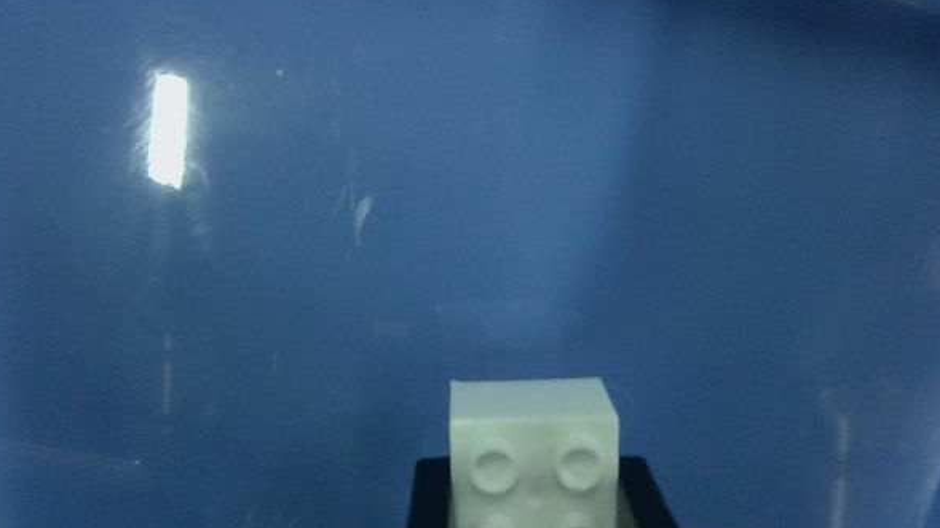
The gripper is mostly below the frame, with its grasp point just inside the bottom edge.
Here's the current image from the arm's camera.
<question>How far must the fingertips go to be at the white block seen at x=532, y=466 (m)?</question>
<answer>approximately 0.026m</answer>
